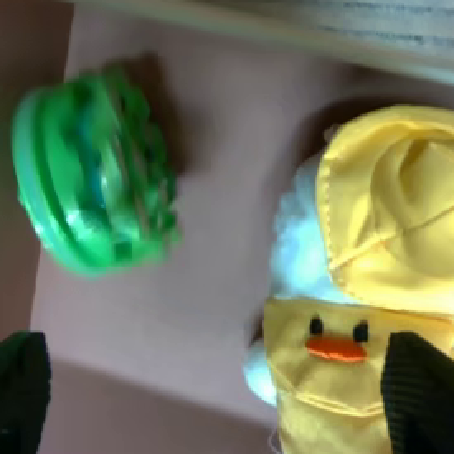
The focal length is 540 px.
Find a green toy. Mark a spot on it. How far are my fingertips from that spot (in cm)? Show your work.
Where the fingertips would meet: at (205, 363), depth ≈ 9.5 cm
Green toy: at (96, 179), depth ≈ 11.9 cm
Forward = object depth − fingertip depth = 11.9 − 9.5 = 2.4 cm
Right of the fingertips ≈ -2.4 cm
Down from the fingertips ≈ -3.2 cm
Distance = √(forward² + right² + down²) = √(2.4² + (-2.4)² + (-3.2)²) = 4.7 cm
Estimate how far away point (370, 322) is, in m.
0.116
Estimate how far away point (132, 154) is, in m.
0.127
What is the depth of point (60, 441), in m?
0.201
